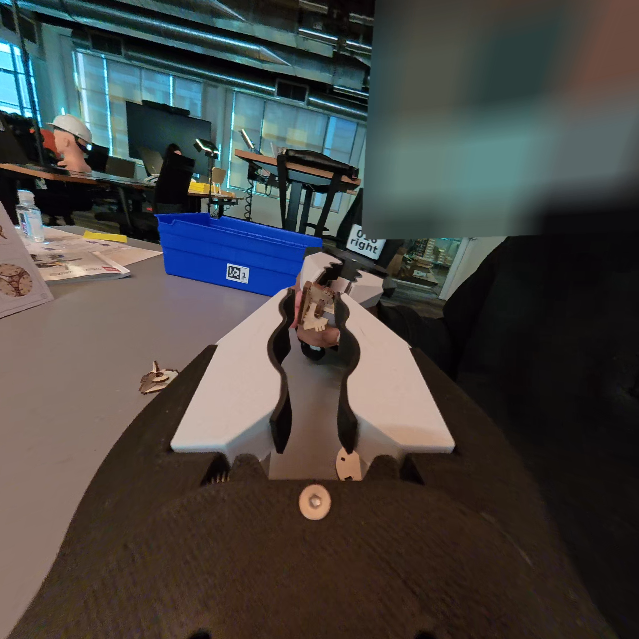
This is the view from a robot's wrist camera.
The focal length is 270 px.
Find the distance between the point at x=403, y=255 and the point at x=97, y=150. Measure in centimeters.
The distance is about 519.4 centimeters.
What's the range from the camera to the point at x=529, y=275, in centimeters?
Roughly 25.3 centimeters.
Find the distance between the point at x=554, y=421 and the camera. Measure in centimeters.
About 19.8 centimeters from the camera.
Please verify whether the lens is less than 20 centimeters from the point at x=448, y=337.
no
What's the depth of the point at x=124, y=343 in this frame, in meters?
0.283 meters from the camera.
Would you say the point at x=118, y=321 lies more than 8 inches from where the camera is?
yes
